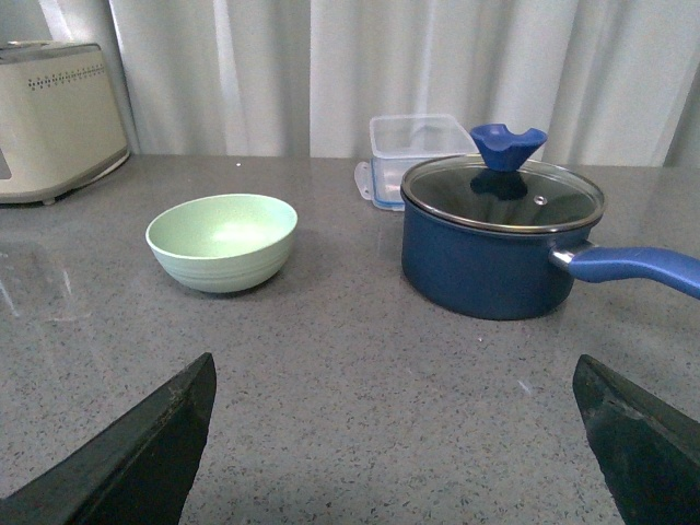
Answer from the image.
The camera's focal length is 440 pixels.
Question: How far ahead of the fingertips, along the gripper's axis, is the dark navy pot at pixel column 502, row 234? (Unit: centimetres)
Answer: 19.9

Question: The green bowl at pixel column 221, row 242 closer than 20 centimetres to the fingertips? (Y/N)
Answer: N

Question: Does the end effector have to travel left to line up with the dark navy pot? (Y/N)
Answer: N

